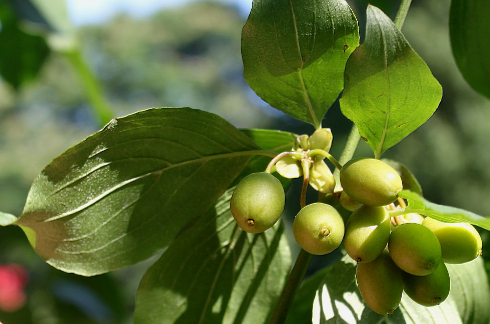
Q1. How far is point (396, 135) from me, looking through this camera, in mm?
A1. approx. 172mm

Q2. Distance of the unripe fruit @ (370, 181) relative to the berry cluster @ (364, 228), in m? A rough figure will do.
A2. approx. 0.01m

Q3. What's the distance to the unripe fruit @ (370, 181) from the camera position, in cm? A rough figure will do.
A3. approx. 15cm

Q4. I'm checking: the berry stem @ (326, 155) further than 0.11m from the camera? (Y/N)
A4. Y

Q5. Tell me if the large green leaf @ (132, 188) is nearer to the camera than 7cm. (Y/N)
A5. N

